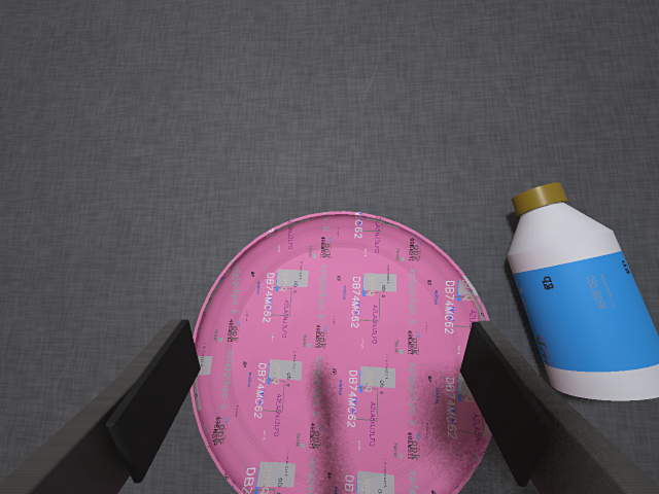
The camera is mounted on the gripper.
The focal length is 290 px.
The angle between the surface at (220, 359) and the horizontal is 16 deg.
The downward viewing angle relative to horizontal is 78 deg.
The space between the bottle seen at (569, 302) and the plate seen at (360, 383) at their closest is 2.4 cm.
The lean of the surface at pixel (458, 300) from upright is 68 deg.
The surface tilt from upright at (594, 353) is 53 deg.
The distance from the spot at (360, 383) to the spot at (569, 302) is 14.5 cm.
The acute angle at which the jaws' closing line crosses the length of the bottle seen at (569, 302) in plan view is 77 deg.
